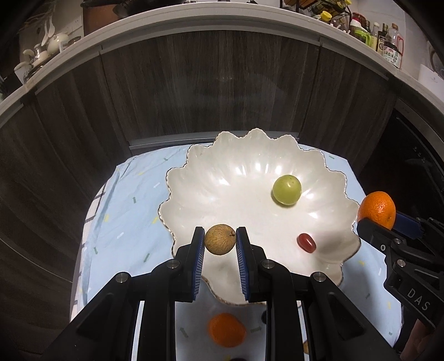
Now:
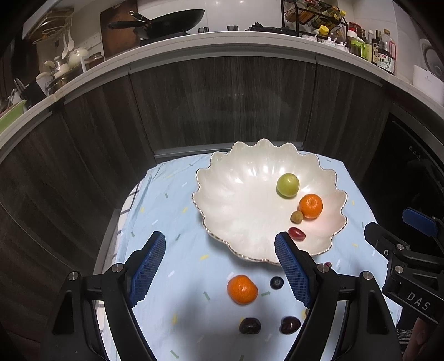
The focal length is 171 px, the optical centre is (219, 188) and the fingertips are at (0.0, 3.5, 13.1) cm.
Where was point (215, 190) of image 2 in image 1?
[192, 195]
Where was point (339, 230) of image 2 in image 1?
[351, 254]
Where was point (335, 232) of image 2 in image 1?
[347, 257]
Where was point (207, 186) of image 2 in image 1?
[181, 191]
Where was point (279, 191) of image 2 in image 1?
[275, 197]
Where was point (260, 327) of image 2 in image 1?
out of view
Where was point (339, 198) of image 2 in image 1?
[351, 210]
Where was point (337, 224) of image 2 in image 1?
[348, 245]
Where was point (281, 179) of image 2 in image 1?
[278, 182]
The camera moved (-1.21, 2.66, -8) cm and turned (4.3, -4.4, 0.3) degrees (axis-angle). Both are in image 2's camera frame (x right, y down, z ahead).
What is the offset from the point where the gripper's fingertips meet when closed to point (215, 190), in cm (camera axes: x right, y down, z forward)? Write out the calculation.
Same point in image 1: (192, 195)
Lens distortion: small
Corrected for the turn = (192, 195) rotated by (-4.3, 4.4, -0.3) degrees = (205, 208)
Parallax in y = 208 - 190 = 18 px
Pixels from centre = 208 - 188 = 20 px
Depth = (focal length · move down - pixels from centre · move ahead) / parallax = (171 · 2.66 - 20 · (-8)) / 18 = (454.86 - (-160)) / 18 = 614.86 / 18 = 34.2 cm
Right of the camera = (x - centre x) · depth / focal length = (215 - 219) · 34.2 / 171 = -0.8 cm
Down from the camera = (y - centre y) · depth / focal length = (190 - 188) · 34.2 / 171 = 0.4 cm
From the fingertips = (right, down, depth) - fingertips = (-0.8, 0.4, 34.2) - (0.0, 3.5, 13.1) = (-0.8, -3.1, 21.1) cm
Between the fingers? no
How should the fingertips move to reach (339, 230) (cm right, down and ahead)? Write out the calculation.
Same point in image 1: (351, 254)
Lens distortion: too large to triangulate
Estimated depth ≈ 21.4 cm
Right of the camera ≈ 18.7 cm
Down from the camera ≈ 6.5 cm
From the fingertips = (right, down, depth) - fingertips = (18.7, 6.5, 21.4) - (0.0, 3.5, 13.1) = (18.7, 3.0, 8.3) cm
Between the fingers? no
